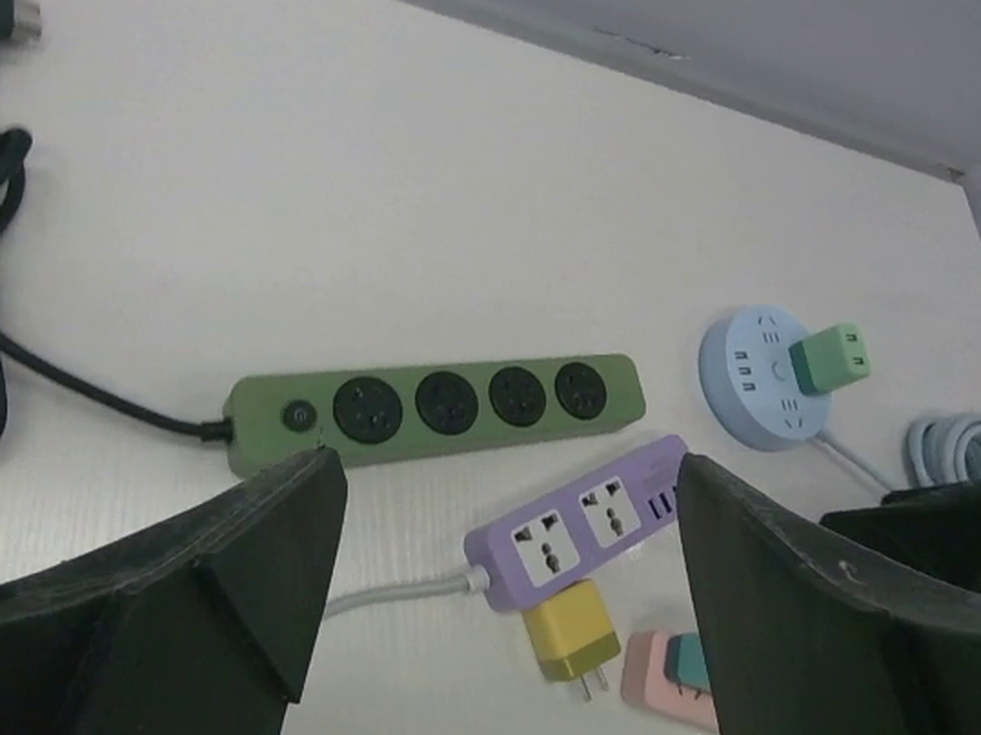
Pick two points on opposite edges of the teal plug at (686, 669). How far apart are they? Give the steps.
Physical size ≈ 2.9 cm
Edge pixels: (679, 635), (690, 688)
Size in the image = √((690 − 679)² + (688 − 635)²) = 54 px
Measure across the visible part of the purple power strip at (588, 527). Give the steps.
Physical size ≈ 4.7 cm
Edge pixels: (567, 486), (606, 561)
Size in the image = √((606 − 567)² + (561 − 486)²) = 85 px
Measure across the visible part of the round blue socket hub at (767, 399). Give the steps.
Physical size ≈ 10.7 cm
Edge pixels: (737, 311), (785, 448)
Size in the image = √((785 − 737)² + (448 − 311)²) = 145 px
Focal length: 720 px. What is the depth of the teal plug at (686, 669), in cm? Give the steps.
Depth = focal length × physical size / size in the image = 720 × 2.9 / 54 = 38.7 cm
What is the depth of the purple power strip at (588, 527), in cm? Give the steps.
Depth = focal length × physical size / size in the image = 720 × 4.7 / 85 = 39.8 cm
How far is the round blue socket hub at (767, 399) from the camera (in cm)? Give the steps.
Depth = focal length × physical size / size in the image = 720 × 10.7 / 145 = 53.1 cm
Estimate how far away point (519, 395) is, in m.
0.416
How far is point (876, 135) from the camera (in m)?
0.792
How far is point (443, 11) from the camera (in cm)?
53.9
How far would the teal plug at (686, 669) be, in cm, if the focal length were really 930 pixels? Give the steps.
Depth = focal length × physical size / size in the image = 930 × 2.9 / 54 = 49.9 cm
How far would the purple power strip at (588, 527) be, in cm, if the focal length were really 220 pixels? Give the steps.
Depth = focal length × physical size / size in the image = 220 × 4.7 / 85 = 12.2 cm
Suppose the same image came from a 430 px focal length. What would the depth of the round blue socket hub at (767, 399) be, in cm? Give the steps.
Depth = focal length × physical size / size in the image = 430 × 10.7 / 145 = 31.7 cm
